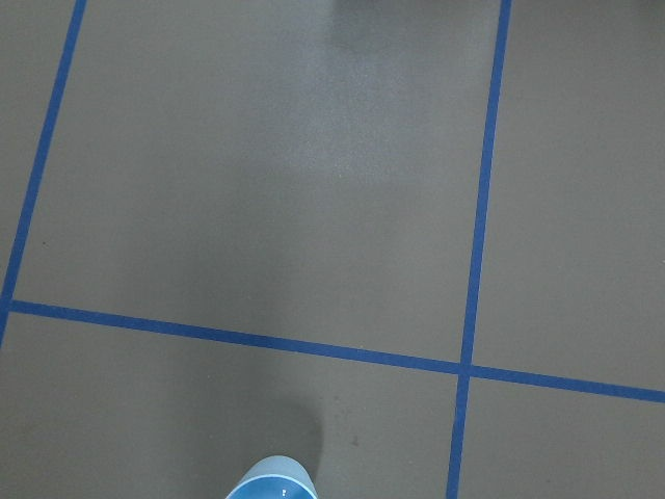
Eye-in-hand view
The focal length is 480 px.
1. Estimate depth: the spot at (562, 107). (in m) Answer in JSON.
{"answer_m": 0.457}
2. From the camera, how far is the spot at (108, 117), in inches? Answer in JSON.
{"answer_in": 17.0}
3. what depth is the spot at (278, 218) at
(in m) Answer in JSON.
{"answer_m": 0.429}
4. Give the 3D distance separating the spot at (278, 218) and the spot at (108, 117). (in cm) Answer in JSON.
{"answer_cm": 17.9}
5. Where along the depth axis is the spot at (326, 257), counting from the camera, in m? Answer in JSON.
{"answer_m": 0.427}
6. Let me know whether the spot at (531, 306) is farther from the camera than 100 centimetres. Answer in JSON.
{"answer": false}
